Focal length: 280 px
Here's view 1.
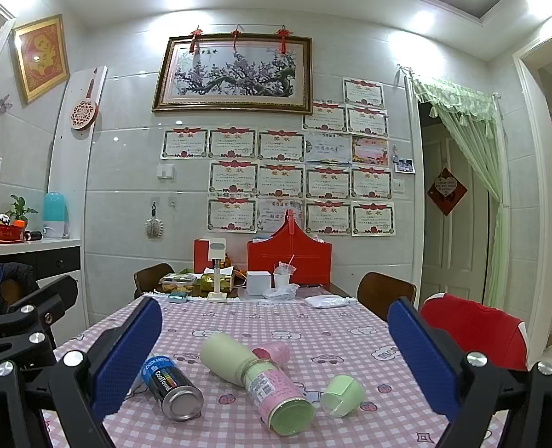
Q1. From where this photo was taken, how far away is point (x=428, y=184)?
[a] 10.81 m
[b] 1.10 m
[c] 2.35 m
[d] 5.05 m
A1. c

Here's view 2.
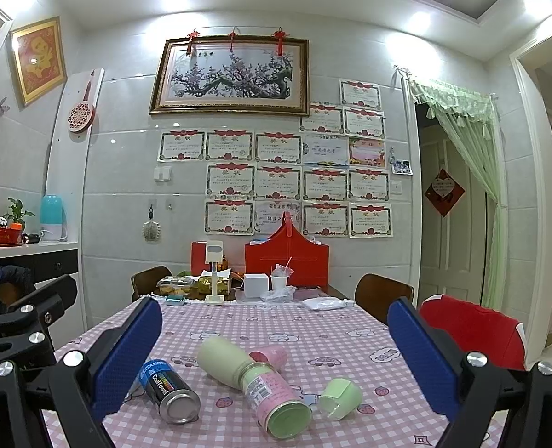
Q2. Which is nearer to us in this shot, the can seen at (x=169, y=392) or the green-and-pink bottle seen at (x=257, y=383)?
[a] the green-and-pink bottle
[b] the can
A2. b

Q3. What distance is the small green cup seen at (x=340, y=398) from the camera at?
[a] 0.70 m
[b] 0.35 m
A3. b

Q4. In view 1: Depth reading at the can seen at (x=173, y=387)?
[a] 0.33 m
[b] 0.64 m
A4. a

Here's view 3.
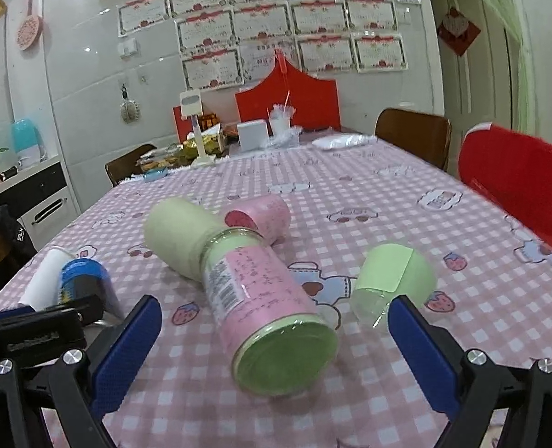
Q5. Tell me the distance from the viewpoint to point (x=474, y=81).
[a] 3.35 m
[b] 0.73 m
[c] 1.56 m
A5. c

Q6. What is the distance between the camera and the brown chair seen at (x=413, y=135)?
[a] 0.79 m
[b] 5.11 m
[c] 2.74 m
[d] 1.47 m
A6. a

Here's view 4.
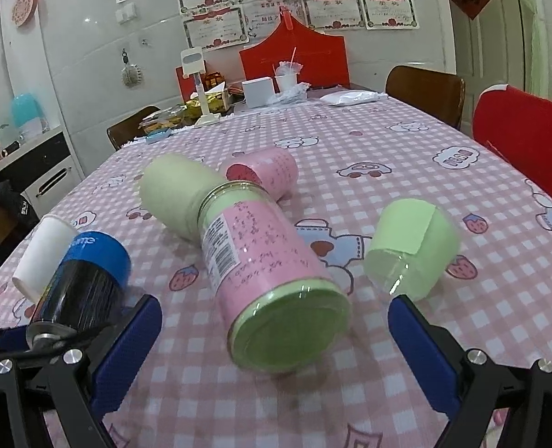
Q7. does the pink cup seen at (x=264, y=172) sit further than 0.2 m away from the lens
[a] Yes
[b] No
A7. a

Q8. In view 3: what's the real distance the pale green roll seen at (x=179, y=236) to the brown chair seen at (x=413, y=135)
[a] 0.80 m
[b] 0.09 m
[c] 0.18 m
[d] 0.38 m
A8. a

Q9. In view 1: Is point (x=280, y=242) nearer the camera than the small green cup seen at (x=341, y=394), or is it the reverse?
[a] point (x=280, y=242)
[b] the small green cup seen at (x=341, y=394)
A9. b

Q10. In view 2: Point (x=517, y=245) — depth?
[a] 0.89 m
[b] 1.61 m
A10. b

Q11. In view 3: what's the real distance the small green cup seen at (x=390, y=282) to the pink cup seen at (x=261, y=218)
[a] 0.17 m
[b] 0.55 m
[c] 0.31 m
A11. a

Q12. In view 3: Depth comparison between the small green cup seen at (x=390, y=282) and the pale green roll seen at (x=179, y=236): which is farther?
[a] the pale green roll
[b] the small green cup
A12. a

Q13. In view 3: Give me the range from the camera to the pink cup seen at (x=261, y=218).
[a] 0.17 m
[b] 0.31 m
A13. b

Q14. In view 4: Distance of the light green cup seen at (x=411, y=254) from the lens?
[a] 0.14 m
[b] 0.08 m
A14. a

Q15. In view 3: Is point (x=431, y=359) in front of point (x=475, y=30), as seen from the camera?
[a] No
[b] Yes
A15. b

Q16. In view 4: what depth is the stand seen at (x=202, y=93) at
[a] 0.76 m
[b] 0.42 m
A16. a

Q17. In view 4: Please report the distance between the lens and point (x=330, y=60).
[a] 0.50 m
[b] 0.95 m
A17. b

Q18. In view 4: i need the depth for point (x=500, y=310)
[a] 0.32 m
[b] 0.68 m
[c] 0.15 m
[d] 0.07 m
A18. c

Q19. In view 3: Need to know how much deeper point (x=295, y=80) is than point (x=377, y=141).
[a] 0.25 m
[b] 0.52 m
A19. a

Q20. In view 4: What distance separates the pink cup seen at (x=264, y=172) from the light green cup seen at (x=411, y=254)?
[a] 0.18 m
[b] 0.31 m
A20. a

